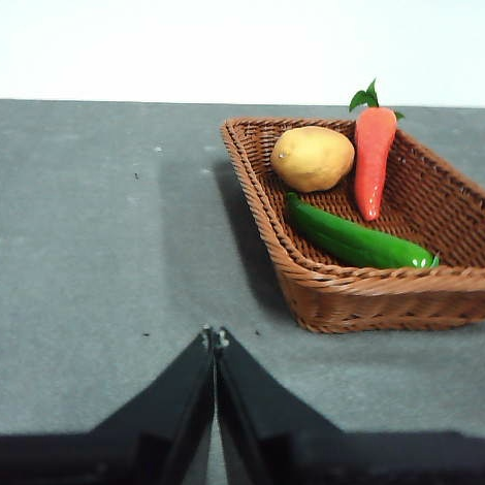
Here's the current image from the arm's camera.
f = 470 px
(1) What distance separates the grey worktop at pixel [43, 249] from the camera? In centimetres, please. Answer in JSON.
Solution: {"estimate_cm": 38}
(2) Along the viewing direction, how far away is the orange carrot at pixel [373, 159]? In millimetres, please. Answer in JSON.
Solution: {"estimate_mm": 452}
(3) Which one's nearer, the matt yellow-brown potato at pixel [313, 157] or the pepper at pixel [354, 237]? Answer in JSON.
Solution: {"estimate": "pepper"}
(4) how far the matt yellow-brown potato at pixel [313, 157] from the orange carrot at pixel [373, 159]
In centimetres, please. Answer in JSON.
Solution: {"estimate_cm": 6}
